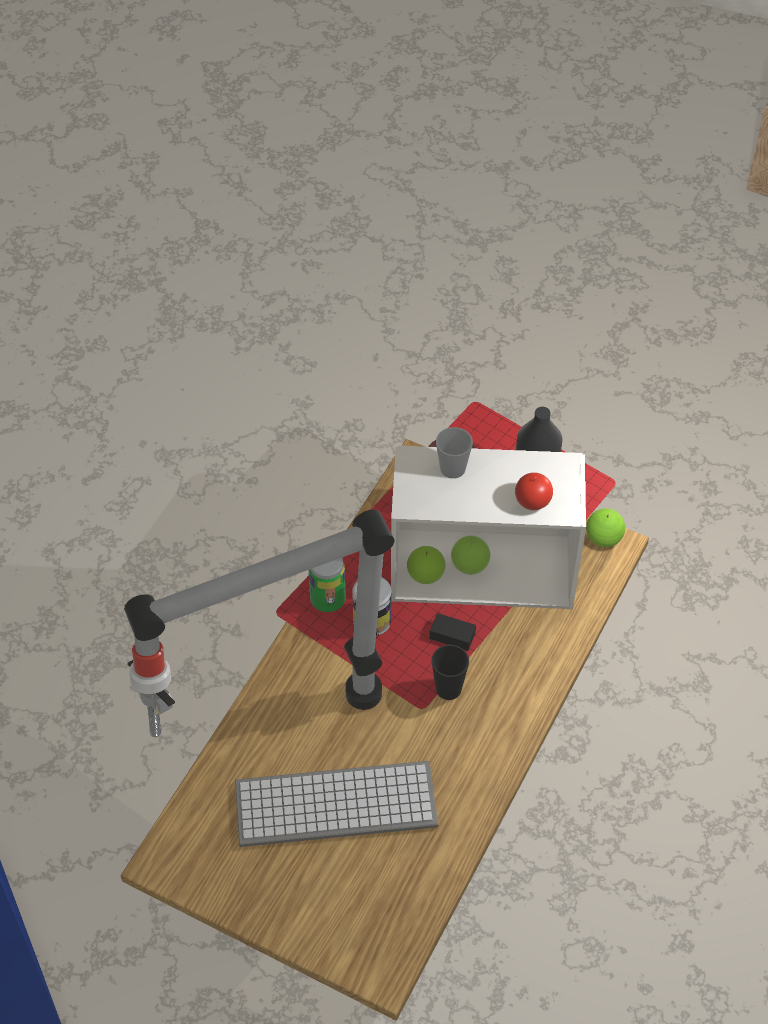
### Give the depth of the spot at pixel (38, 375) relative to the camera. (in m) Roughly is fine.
Approximately 4.8 metres.

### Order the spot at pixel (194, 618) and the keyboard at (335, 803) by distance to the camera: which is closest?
Pretty sure it's the keyboard at (335, 803).

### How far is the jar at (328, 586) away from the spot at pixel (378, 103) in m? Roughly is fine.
Estimated: 2.5 metres.

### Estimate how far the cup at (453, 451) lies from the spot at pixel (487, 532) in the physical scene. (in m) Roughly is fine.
My estimate is 0.3 metres.

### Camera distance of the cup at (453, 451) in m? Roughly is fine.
I'd say 3.3 metres.

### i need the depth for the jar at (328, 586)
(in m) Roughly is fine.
Somewhere near 3.4 metres.

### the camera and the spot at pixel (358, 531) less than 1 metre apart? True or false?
False

